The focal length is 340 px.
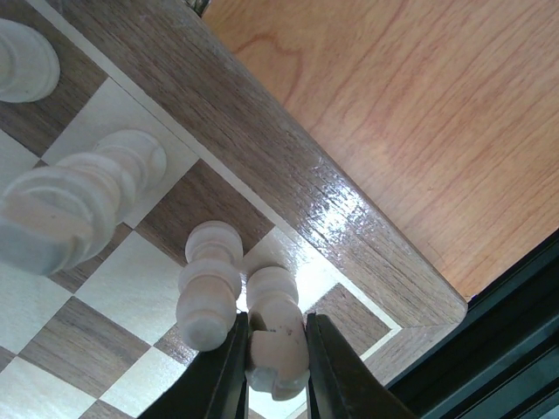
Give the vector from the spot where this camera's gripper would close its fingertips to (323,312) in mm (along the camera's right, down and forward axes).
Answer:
(16, 1, 24)

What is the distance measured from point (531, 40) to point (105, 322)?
0.578 ft

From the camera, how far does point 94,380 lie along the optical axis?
117 millimetres

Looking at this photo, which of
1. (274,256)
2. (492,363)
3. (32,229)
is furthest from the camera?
(492,363)

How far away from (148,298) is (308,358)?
0.056 m

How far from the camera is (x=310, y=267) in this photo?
113mm

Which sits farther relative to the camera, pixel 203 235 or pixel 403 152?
pixel 403 152

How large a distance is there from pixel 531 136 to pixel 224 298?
13.6 cm

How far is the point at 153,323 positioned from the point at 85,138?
0.062 metres

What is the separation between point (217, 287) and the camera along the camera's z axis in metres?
0.074

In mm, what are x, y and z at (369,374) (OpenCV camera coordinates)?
(16, 29, 60)

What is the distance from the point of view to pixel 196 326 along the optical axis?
6.7 cm

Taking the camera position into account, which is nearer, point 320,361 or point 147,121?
point 320,361

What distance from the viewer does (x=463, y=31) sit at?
117 mm

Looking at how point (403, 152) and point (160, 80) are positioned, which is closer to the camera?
point (160, 80)

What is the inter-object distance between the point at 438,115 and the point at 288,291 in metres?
0.085

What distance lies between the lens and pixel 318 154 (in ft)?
0.329

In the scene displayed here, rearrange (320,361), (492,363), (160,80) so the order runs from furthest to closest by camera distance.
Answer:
1. (492,363)
2. (160,80)
3. (320,361)

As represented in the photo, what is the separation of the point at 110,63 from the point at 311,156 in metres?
0.058

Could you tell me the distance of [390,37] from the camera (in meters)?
0.115

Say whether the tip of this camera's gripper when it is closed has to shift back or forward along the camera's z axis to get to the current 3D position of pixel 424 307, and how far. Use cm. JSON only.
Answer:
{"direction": "forward", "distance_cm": 2.9}

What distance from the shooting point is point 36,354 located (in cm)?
11.1

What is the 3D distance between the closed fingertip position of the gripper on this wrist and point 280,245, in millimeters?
27

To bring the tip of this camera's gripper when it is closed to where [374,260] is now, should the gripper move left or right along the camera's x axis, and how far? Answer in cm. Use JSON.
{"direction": "right", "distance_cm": 3.2}

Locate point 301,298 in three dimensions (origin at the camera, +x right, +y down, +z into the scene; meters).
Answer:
(0.009, 0.029, 0.116)

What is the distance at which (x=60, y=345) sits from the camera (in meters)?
0.111

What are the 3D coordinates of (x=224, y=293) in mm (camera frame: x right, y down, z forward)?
(-11, 18, 74)
